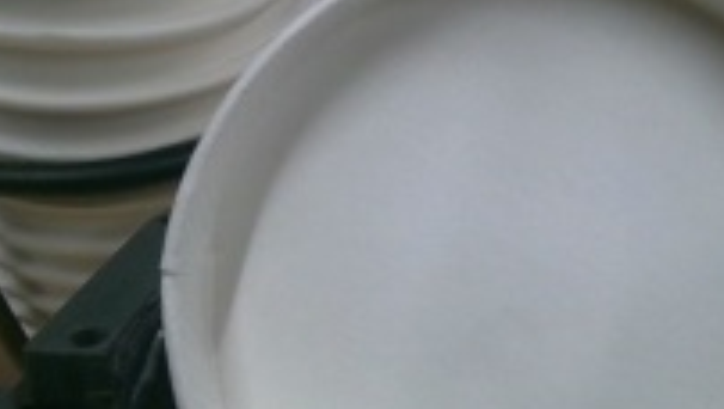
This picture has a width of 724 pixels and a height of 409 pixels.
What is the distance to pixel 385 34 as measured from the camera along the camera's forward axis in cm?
7.3

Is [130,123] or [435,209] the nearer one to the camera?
[435,209]

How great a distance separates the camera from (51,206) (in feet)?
0.51

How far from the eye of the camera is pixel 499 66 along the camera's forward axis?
72mm

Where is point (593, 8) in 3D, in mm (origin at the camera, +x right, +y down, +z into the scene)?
(21, -18, 70)

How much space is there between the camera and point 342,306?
2.99 inches

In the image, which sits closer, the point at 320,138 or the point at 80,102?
the point at 320,138

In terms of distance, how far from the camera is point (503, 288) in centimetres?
7.3

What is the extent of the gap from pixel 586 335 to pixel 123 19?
0.302 feet

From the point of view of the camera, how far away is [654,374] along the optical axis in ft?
0.23

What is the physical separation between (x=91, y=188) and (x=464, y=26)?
0.310 ft

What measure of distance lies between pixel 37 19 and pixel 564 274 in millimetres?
95

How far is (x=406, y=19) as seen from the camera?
2.84 inches

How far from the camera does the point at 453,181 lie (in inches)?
2.90

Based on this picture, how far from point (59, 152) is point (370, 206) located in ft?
0.29

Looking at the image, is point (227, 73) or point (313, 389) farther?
point (227, 73)

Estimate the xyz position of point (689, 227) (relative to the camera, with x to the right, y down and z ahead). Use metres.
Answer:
(0.031, 0.002, 0.070)

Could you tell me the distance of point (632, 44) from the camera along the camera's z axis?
0.229 ft

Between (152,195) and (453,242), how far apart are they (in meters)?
0.10

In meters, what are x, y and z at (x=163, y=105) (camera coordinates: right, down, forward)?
(-0.035, -0.018, 0.144)
